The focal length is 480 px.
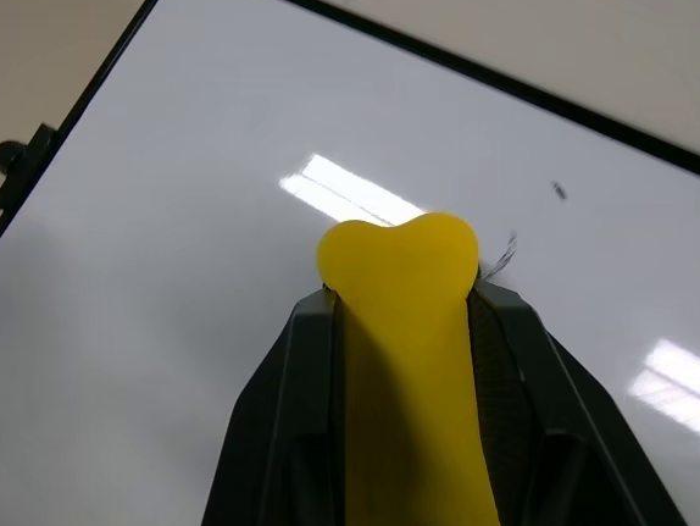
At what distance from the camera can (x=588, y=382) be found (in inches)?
2.71

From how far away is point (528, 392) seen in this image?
6.5cm

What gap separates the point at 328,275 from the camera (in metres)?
0.097

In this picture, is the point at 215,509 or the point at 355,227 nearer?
the point at 215,509

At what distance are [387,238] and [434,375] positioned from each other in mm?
28

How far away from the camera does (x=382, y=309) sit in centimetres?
9.4

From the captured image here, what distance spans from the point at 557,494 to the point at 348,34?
0.135m

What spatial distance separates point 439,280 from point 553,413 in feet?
0.121

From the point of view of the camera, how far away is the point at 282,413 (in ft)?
0.212

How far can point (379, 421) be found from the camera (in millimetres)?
90

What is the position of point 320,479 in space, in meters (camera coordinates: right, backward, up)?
(-0.004, -0.065, -0.029)

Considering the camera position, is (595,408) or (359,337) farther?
(359,337)

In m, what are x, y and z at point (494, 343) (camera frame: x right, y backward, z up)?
(0.024, -0.080, -0.013)

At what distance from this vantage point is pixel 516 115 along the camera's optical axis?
0.437ft

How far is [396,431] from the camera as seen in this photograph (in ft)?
0.291

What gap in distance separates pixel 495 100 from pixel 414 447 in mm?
98

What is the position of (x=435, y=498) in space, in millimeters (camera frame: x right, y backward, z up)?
(15, -85, -42)

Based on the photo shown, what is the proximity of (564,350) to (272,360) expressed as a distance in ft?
0.147

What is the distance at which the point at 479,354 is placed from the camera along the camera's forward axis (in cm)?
8.8

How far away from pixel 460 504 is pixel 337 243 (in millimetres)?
54
